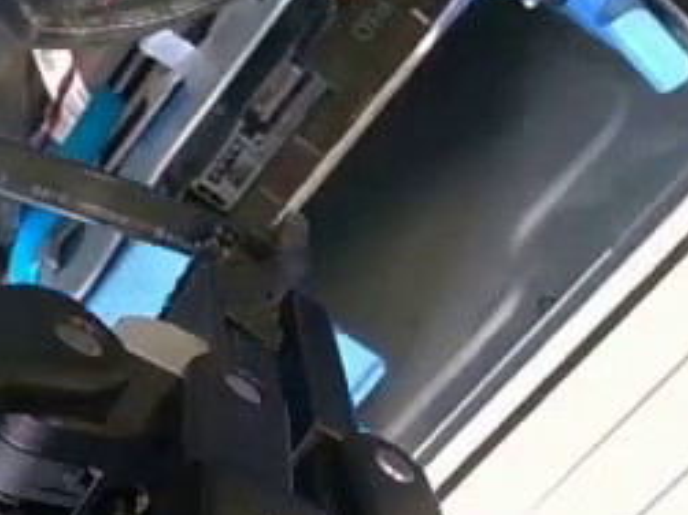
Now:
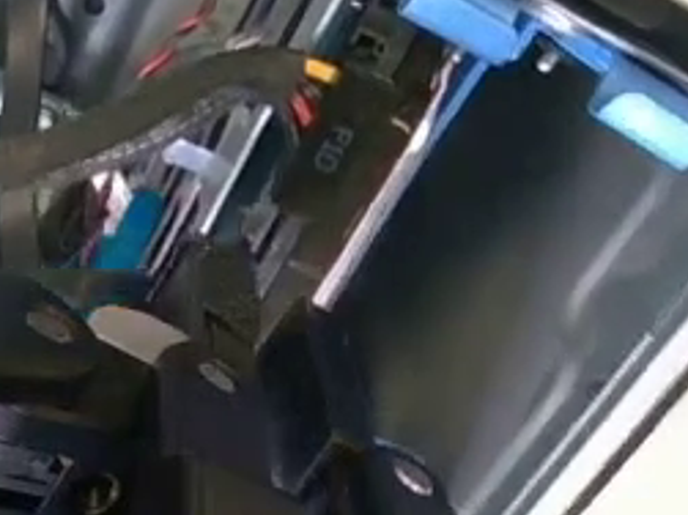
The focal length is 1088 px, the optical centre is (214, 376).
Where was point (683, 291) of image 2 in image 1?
[641, 214]
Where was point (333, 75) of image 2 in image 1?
out of view
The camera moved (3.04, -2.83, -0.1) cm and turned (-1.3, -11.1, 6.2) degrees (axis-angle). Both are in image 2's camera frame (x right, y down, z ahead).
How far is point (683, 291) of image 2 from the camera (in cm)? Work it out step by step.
Match in image 1: (641, 214)
Lens distortion: small
Corrected for the turn = (641, 214) rotated by (1.3, 11.1, -6.2) degrees = (885, 108)
Disparity in x = 885 - 683 = 202 px
Pixels from centre = 885 - 214 = 671 px
Depth = (focal length · move right - pixels from centre · move ahead) / disparity = (1088 · 3.04 - 671 · (-0.1)) / 202 = (3307.52 - (-67.1)) / 202 = 3374.62 / 202 = 16.7 cm
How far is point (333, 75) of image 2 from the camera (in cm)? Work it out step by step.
Match in image 1: out of view, so can't triangulate
Estimated depth ≈ 15.2 cm
